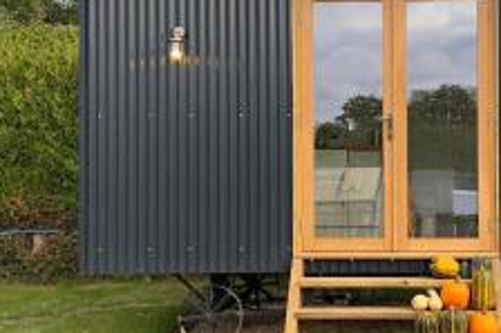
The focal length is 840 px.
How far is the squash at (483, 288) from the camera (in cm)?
576.6
